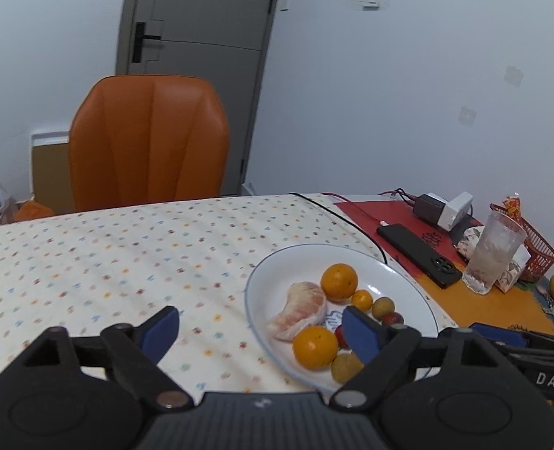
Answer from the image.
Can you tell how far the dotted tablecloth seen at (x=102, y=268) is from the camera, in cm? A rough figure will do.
31

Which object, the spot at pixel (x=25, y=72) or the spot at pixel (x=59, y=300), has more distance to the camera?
spot at pixel (x=25, y=72)

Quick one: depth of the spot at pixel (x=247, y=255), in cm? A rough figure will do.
39

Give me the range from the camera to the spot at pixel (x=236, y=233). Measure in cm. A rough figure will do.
43

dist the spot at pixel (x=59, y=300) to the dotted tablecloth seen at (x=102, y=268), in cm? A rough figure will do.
7

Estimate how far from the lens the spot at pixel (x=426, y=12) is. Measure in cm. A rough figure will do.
75

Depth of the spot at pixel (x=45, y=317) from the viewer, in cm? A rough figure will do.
23

